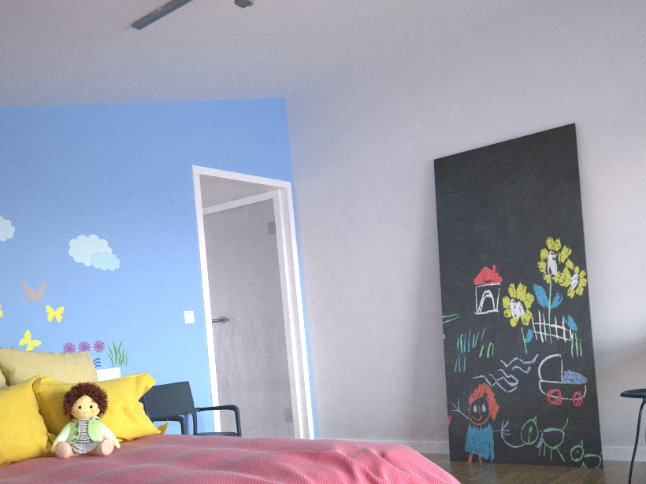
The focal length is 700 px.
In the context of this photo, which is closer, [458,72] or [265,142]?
[458,72]

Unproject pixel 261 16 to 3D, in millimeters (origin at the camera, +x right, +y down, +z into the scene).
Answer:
(-285, -1042, 3335)

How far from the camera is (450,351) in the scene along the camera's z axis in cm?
454

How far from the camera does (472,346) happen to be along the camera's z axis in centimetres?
445

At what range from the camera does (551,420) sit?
13.4 feet

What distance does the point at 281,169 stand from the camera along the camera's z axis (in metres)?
5.58

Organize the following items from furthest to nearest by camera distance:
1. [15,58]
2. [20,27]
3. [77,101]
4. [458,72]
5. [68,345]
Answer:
[458,72] > [77,101] > [68,345] > [15,58] > [20,27]

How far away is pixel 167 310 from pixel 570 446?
2.59 meters

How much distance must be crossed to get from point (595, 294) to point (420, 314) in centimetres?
119

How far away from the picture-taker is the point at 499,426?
4.26 m

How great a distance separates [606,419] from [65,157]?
11.5ft

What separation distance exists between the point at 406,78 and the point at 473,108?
59 centimetres

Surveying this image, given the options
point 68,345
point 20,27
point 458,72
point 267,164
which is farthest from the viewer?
point 267,164

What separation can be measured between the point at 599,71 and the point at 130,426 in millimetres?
3308

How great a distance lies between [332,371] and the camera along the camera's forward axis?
532cm

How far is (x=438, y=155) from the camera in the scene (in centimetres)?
486

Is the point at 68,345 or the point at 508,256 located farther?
the point at 508,256

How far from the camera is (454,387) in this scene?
4482 mm

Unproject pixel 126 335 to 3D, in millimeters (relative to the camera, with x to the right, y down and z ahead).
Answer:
(-1190, 567, 4172)

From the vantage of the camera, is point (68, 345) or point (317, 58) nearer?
point (68, 345)

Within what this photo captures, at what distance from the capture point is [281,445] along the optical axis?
274 cm

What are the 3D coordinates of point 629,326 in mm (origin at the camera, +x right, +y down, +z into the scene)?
(1767, 492, 4033)

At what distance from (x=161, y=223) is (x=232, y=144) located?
960 millimetres
